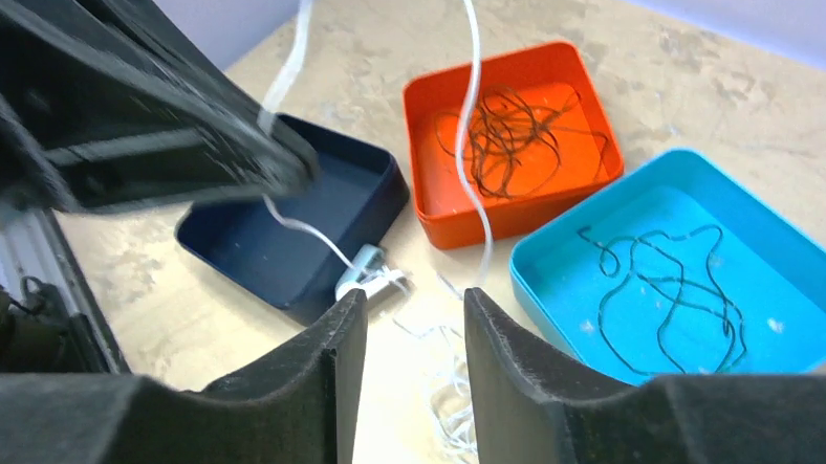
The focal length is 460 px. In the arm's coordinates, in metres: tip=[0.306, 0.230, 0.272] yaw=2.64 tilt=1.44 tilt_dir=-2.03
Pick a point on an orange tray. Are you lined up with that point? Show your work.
Orange tray: at (497, 222)
Going straight down, the gripper lands at: (499, 427)
Offset right in the picture ≈ 0.017 m
Offset up in the picture ≈ 0.169 m
Picture right, in the arm's axes = (cos(yaw), sin(yaw)) = (cos(2.64), sin(2.64)) = (-0.877, 0.481)
Picture up, in the arm's axes = (-sin(yaw), cos(yaw)) = (-0.481, -0.877)
Move = offset right × picture right + offset up × picture up = 0.017 × (-0.877, 0.481) + 0.169 × (-0.481, -0.877) = (-0.096, -0.140) m
Goal = tip + move = (0.306, 0.230) + (-0.096, -0.140) = (0.210, 0.090) m
Distance to move = √((-0.096)² + (-0.140)²) = 0.170 m
Lined up (within 0.02 m)? 0.170 ≥ 0.02, so no
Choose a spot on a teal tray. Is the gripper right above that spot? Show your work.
Teal tray: at (658, 200)
Going straight down, the gripper lands at: (499, 427)
Offset right in the picture ≈ 0.162 m
Offset up in the picture ≈ 0.188 m
Picture right, in the arm's axes = (cos(yaw), sin(yaw)) = (cos(2.64), sin(2.64)) = (-0.877, 0.481)
Picture up, in the arm's axes = (-sin(yaw), cos(yaw)) = (-0.481, -0.877)
Move = offset right × picture right + offset up × picture up = 0.162 × (-0.877, 0.481) + 0.188 × (-0.481, -0.877) = (-0.233, -0.087) m
Goal = tip + move = (0.306, 0.230) + (-0.233, -0.087) = (0.073, 0.143) m
Distance to move = √((-0.233)² + (-0.087)²) = 0.249 m
Lined up (within 0.02 m)? 0.249 ≥ 0.02, so no
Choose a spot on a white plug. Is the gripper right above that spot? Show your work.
White plug: at (365, 269)
Going straight down, the gripper lands at: (499, 427)
Offset right in the picture ≈ -0.112 m
Offset up in the picture ≈ 0.143 m
Picture right, in the arm's axes = (cos(yaw), sin(yaw)) = (cos(2.64), sin(2.64)) = (-0.877, 0.481)
Picture up, in the arm's axes = (-sin(yaw), cos(yaw)) = (-0.481, -0.877)
Move = offset right × picture right + offset up × picture up = -0.112 × (-0.877, 0.481) + 0.143 × (-0.481, -0.877) = (0.029, -0.179) m
Goal = tip + move = (0.306, 0.230) + (0.029, -0.179) = (0.335, 0.051) m
Distance to move = √(0.029² + (-0.179)²) = 0.181 m
Lined up (within 0.02 m)? 0.181 ≥ 0.02, so no
